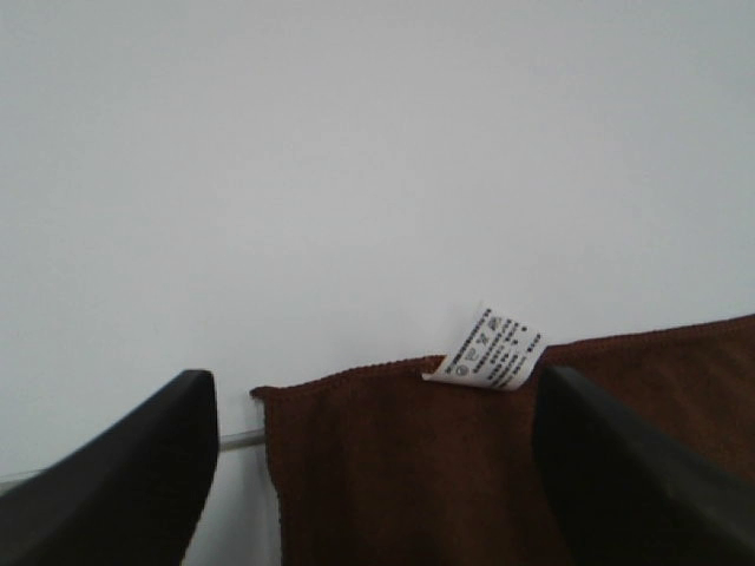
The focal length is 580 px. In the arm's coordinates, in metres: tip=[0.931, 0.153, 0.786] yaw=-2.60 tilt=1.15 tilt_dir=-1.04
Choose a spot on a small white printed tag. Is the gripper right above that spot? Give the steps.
Small white printed tag: pixel (490, 351)
Spot straight below the gripper: (365, 521)
Gap right in the image ≈ 0.040 m
Gap up in the image ≈ 0.049 m
Image right, in the arm's axes = (cos(yaw), sin(yaw)) = (cos(-2.60), sin(-2.60)) = (-0.857, -0.516)
Image up, in the arm's axes = (-sin(yaw), cos(yaw)) = (0.516, -0.857)
Move = gap right × image right + gap up × image up = 0.040 × (-0.857, -0.516) + 0.049 × (0.516, -0.857) = (-0.009, -0.063) m
Target = tip + move = (0.931, 0.153) + (-0.009, -0.063) = (0.922, 0.090) m
Distance to move = √((-0.009)² + (-0.063)²) = 0.064 m
Lined up (within 0.02 m)? 0.064 ≥ 0.02, so no
